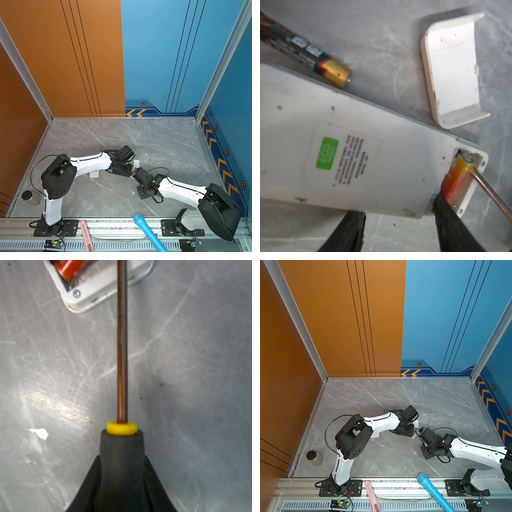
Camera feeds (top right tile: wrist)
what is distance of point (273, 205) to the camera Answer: 0.094 m
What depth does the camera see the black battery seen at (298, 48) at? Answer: 0.069 m
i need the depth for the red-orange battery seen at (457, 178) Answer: 0.087 m
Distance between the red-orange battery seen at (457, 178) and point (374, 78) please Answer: 0.078 m
